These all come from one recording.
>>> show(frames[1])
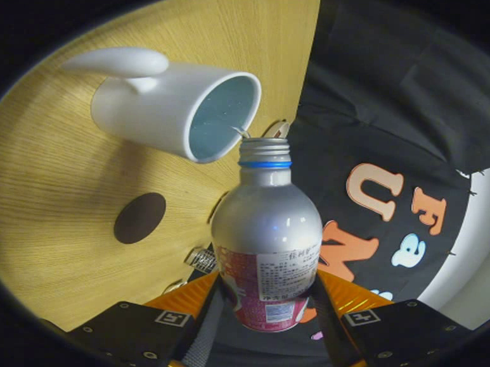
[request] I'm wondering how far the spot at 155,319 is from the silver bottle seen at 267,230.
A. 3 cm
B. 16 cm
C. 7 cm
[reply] C
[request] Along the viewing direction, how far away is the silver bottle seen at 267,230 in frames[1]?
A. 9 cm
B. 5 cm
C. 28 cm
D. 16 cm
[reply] A
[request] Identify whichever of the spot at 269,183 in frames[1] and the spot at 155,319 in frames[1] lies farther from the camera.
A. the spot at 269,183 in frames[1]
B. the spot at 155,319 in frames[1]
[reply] A
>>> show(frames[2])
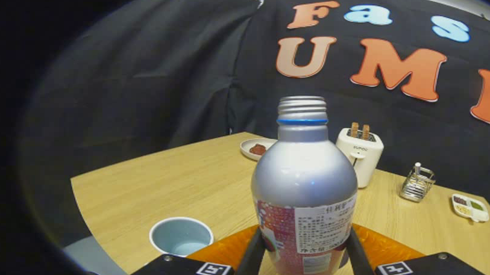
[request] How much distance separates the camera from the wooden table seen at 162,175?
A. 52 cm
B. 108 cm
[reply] A
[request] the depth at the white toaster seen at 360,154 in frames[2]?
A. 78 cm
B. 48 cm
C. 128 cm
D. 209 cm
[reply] B
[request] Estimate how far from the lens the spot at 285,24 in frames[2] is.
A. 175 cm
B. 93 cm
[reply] B
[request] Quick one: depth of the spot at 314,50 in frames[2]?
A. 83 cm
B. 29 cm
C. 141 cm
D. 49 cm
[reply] A
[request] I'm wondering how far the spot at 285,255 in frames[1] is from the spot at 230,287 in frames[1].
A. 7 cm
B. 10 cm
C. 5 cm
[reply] C
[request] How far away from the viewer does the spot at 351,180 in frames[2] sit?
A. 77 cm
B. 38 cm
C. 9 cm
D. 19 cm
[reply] C
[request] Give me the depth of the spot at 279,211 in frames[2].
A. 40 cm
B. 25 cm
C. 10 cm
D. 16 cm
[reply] C
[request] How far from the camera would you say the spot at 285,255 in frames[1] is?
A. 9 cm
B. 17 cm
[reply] A
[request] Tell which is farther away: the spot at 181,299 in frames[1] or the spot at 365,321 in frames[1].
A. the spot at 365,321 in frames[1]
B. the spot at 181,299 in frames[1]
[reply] B
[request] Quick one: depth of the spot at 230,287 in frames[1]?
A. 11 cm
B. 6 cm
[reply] A
